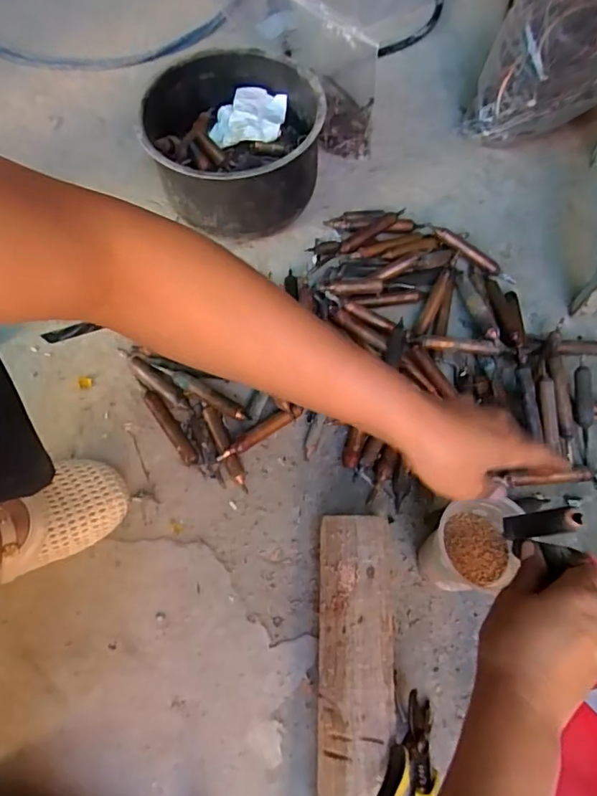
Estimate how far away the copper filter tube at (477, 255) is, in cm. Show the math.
Opposite edges: (431, 226), (514, 283)
Real span ~ 13.8 cm
Span in the image = sqrt((514 - 431)**2 + (283 - 226)**2) = 101 px
Focal length ~ 520 px
Depth = focal length * real span / span in the image = 520 * 13.8 / 101 = 71.0 cm
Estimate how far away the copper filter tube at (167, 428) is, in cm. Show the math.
Opposite edges: (146, 389), (195, 464)
Real span ~ 10.8 cm
Span in the image = sqrt((195 - 146)**2 + (464 - 389)**2) = 90 px
Depth = focal length * real span / span in the image = 520 * 10.8 / 90 = 62.4 cm
